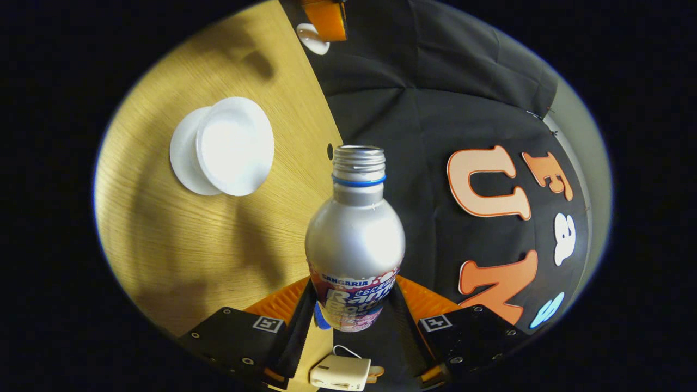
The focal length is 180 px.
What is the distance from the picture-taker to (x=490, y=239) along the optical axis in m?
0.359

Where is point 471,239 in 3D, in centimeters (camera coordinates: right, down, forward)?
(33.1, 12.3, 38.2)

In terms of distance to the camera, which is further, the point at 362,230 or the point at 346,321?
the point at 346,321

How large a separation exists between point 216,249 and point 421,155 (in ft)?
1.864

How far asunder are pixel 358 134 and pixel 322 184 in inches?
11.09

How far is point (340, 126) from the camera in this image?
59.2 cm

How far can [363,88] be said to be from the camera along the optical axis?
530 mm

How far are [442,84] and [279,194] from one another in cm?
73.1

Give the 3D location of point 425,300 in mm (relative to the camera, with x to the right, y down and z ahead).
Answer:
(49, 75, 89)

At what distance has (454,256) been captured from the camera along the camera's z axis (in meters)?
0.382

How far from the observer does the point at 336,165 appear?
8.2 centimetres

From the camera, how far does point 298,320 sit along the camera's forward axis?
75mm

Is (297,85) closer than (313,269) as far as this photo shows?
No

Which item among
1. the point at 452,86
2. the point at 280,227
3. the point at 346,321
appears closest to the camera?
the point at 346,321

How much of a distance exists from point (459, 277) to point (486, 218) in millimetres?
204

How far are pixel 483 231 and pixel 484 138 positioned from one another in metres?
0.393

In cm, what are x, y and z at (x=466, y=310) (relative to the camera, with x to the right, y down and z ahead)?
(6.6, 7.1, 6.2)

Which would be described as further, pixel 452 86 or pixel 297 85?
pixel 452 86

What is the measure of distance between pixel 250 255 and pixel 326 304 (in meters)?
0.124

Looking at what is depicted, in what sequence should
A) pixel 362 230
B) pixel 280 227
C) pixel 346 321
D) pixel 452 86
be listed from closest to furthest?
pixel 362 230 → pixel 346 321 → pixel 280 227 → pixel 452 86

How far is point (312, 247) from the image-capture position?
0.089 m

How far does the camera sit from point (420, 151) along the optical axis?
51.3 cm

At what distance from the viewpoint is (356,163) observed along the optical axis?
77 mm
